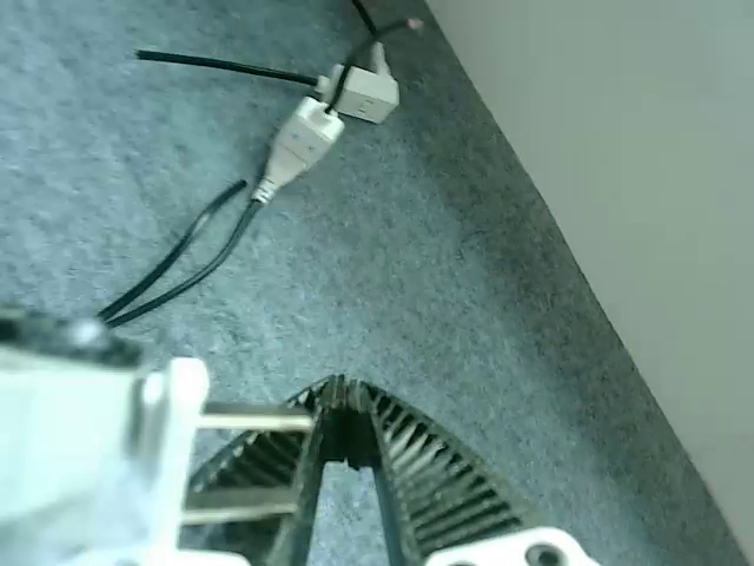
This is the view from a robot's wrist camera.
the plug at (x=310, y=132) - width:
3 cm
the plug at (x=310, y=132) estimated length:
7 cm
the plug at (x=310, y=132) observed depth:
32 cm
